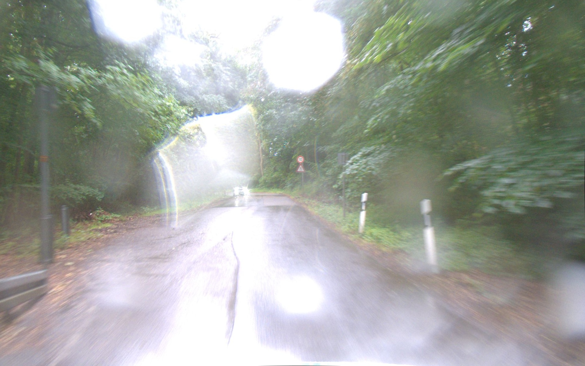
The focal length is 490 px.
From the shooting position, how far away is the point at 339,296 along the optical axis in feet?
21.7

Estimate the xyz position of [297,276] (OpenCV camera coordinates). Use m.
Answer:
(0.01, 1.49, 8.00)

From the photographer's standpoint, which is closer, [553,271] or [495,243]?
[553,271]

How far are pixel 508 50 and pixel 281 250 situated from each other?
6343 millimetres

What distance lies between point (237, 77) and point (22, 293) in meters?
61.9

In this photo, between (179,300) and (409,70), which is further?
(409,70)

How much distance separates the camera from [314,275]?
8100 millimetres

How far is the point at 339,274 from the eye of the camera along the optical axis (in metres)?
8.20

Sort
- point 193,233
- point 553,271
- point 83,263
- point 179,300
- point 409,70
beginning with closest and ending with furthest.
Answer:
point 179,300 < point 553,271 < point 83,263 < point 409,70 < point 193,233

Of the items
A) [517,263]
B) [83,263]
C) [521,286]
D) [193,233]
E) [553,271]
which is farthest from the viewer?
[193,233]

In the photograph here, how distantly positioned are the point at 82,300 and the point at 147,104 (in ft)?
20.1

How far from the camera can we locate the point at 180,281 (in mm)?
7550

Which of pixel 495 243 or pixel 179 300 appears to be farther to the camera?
pixel 495 243

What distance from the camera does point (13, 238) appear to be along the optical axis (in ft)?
49.6

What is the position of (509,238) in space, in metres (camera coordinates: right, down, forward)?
(4.70, 1.24, 10.89)

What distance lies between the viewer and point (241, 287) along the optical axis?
23.4ft

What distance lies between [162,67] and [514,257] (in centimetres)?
1946

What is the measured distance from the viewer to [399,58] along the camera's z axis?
36.6 ft

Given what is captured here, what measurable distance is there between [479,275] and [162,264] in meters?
5.56

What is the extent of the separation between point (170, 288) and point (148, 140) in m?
20.1

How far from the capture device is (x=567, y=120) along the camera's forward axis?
7.33 m

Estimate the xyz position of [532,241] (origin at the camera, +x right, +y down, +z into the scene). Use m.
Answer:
(5.21, 1.30, 10.92)

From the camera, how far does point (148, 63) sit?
21.9m
